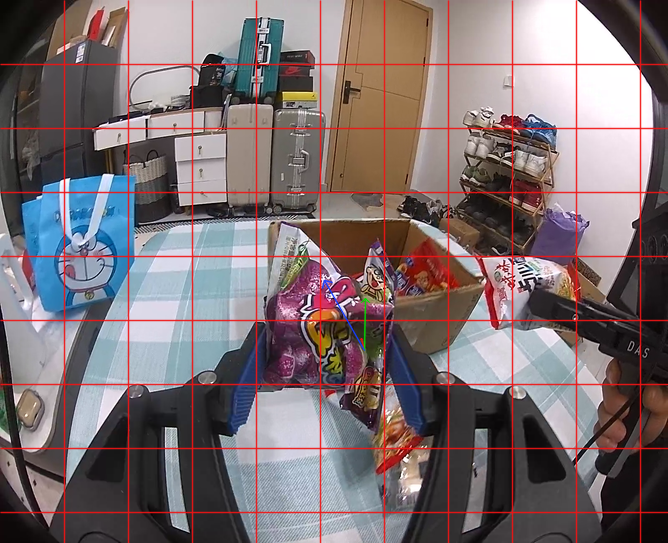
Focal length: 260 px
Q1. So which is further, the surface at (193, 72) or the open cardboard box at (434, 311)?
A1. The surface at (193, 72)

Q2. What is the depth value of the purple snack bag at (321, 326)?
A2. 0.09 meters

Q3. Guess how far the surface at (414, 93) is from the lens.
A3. 2.06 meters

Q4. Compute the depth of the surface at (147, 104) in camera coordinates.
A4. 1.32 meters

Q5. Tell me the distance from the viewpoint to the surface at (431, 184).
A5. 2.35 meters

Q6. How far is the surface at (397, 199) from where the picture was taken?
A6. 2.45 meters

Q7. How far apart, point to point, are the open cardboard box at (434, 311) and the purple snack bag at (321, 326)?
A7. 0.17 meters

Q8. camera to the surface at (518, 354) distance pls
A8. 0.28 meters

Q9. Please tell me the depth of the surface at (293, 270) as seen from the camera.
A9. 0.11 meters

